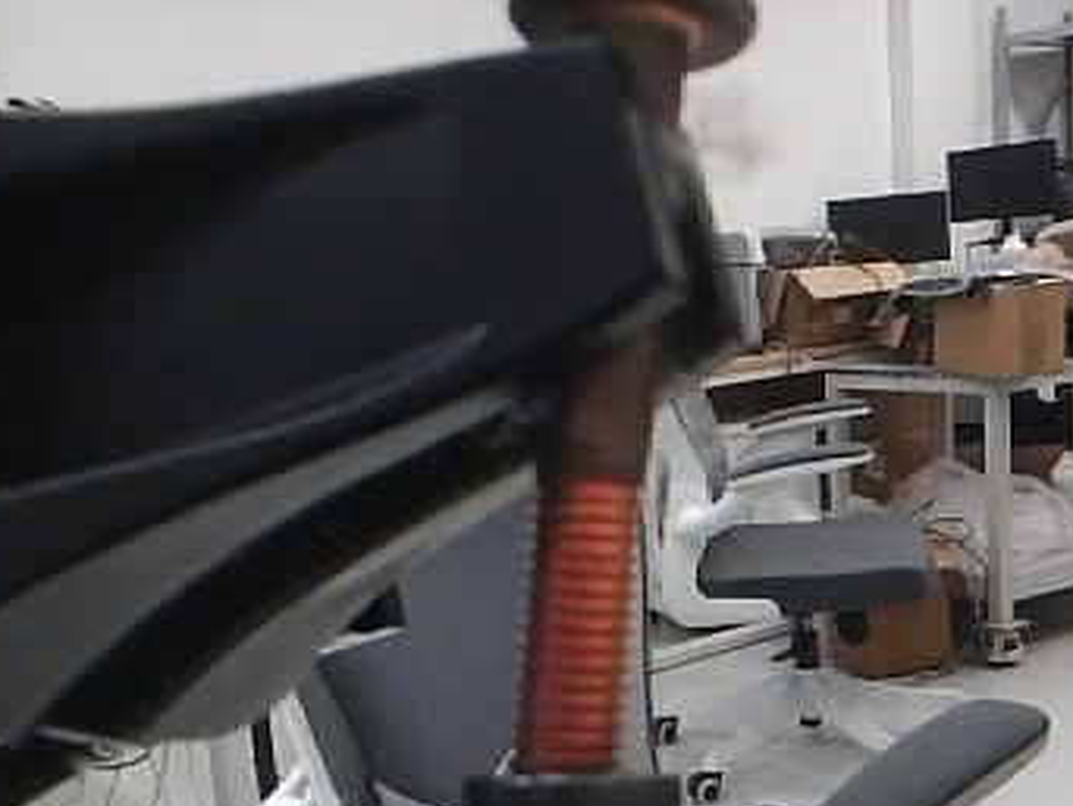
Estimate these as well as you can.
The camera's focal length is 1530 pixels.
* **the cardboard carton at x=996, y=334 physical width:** 0.269 metres
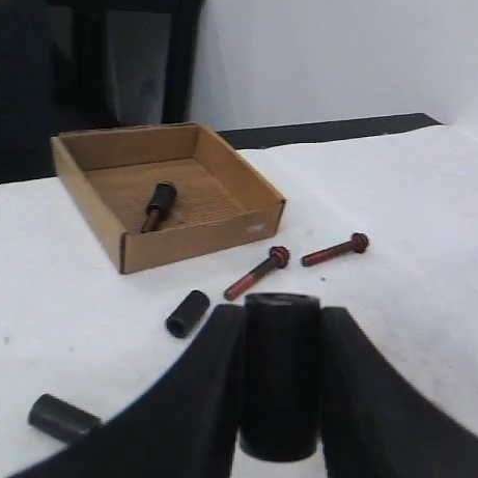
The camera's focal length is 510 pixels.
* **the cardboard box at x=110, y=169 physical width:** 0.158 metres
